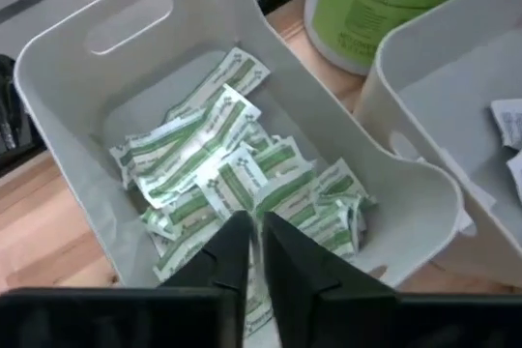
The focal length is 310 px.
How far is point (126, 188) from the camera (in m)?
0.201
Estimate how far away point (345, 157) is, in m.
0.186
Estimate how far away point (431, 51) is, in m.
0.194
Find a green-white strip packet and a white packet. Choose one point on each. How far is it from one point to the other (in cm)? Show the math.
Green-white strip packet: pixel (230, 185), depth ≈ 16.7 cm
White packet: pixel (511, 110), depth ≈ 20.8 cm
Difference in the image plane ≈ 19.6 cm
Depth difference = 20.8 − 16.7 = 4.1 cm
Distance = √(difference in the image plane² + depth difference²) = √(19.6² + 4.1²) = 20.0 cm
